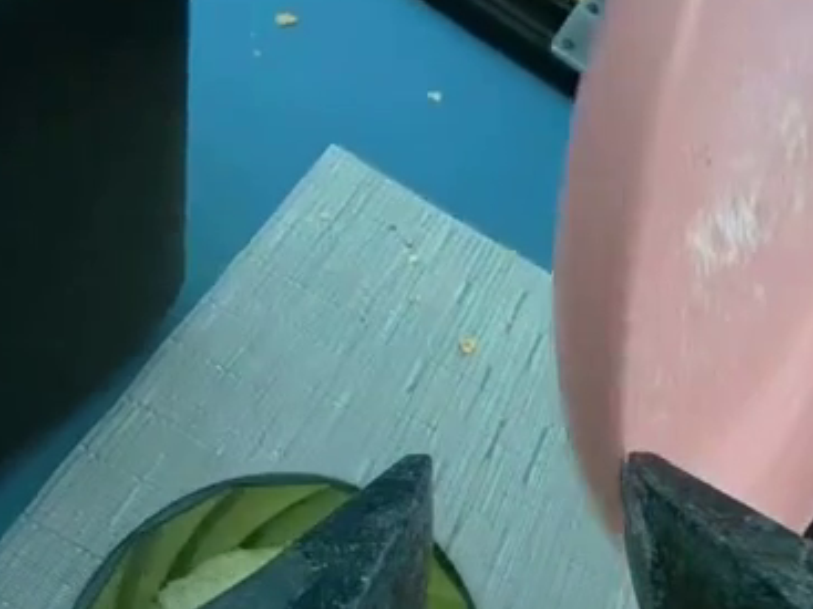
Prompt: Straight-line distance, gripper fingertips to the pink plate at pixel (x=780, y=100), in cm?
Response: 10.0 cm

